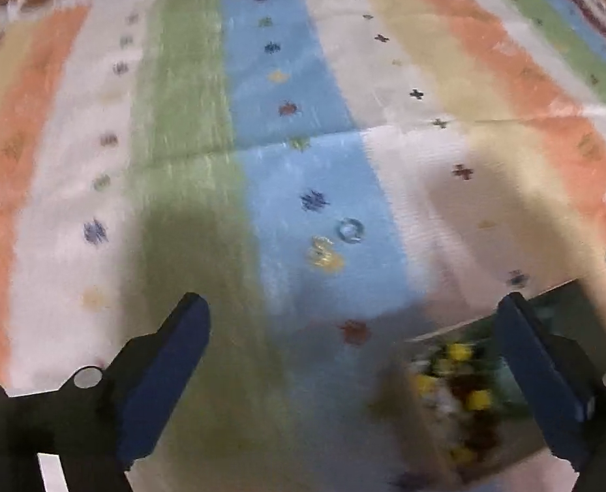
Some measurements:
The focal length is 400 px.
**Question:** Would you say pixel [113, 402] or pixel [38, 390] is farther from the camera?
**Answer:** Pixel [38, 390].

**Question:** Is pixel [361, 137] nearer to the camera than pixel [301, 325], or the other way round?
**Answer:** Pixel [301, 325].

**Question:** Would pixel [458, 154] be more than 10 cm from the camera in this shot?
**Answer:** Yep.

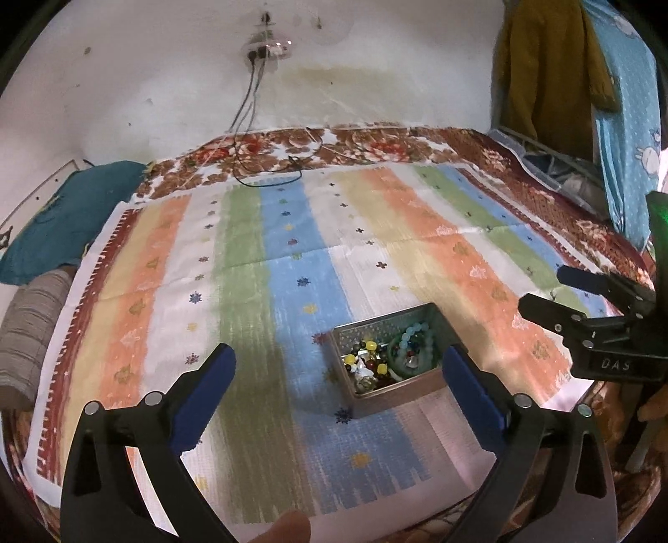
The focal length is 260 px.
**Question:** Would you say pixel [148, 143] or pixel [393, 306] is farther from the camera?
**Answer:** Pixel [148, 143].

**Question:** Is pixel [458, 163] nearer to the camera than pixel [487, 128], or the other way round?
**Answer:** Pixel [458, 163].

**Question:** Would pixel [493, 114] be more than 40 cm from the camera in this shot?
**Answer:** Yep.

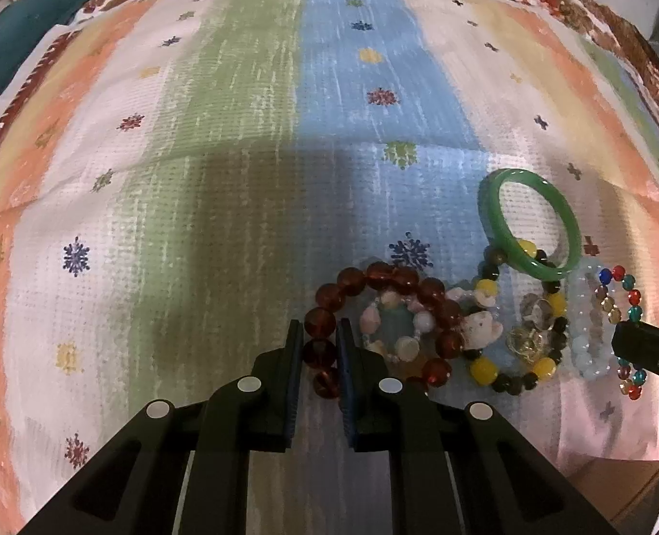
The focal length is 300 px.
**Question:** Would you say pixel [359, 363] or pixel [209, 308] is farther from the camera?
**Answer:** Pixel [209, 308].

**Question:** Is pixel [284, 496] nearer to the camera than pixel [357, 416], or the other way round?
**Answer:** Pixel [357, 416].

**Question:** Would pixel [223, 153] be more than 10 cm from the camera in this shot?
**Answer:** Yep.

